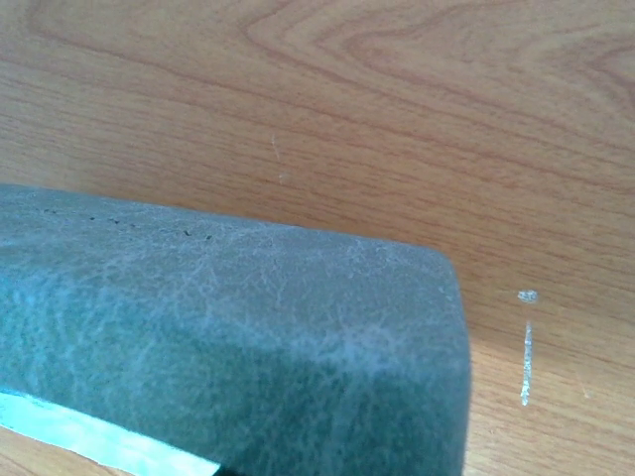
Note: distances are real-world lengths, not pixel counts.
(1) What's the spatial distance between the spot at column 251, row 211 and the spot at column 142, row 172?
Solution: Approximately 4.5 centimeters
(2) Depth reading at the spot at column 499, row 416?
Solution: Approximately 11.0 centimeters
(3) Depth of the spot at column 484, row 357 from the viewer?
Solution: Approximately 11.0 centimeters
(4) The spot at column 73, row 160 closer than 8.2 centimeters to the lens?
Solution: No
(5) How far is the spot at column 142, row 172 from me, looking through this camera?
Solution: Approximately 13.8 centimeters
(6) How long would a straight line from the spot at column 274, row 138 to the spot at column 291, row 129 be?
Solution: Approximately 0.6 centimeters
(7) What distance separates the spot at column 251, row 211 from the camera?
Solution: Approximately 12.8 centimeters
